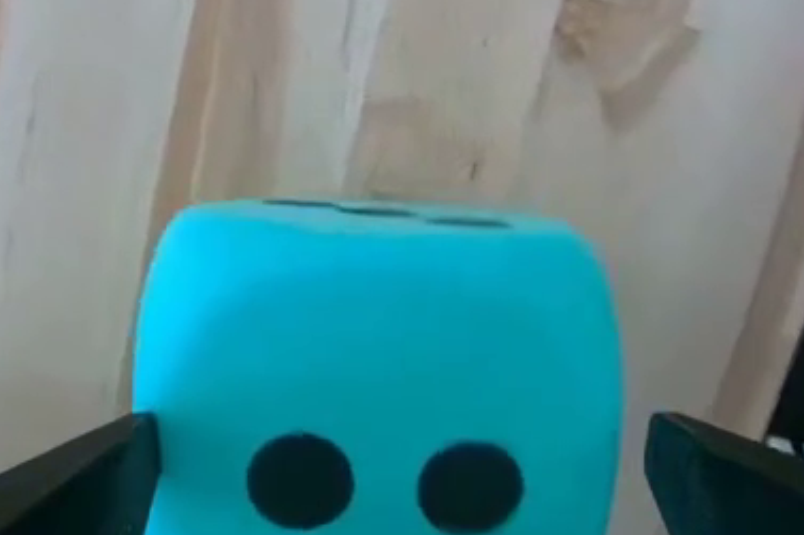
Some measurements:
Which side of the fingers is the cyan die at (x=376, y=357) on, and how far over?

Laterally, the cyan die lies away from the gripper tips by 5 mm left.

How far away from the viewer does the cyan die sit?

From the lens, the cyan die is about 101 mm away.

